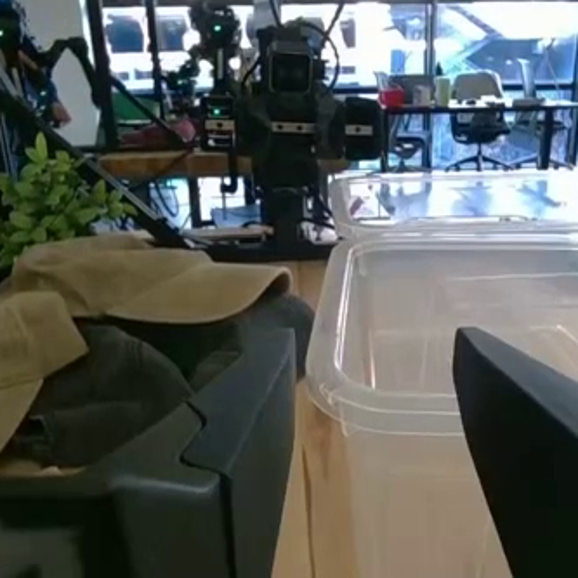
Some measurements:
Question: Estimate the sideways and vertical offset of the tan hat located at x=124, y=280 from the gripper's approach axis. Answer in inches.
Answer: left 7.3 in; down 4.7 in

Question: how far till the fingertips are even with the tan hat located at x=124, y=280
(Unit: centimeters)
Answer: roughly 33.9 cm

